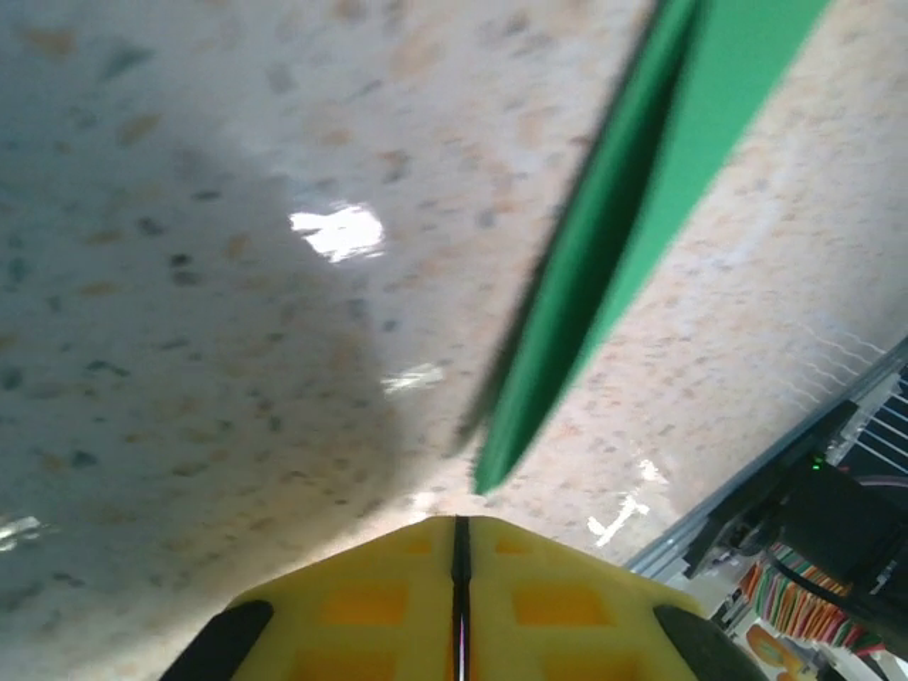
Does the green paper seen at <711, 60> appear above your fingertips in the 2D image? yes
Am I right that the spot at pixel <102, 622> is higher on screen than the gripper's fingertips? no
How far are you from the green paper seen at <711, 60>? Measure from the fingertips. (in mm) ~85 mm
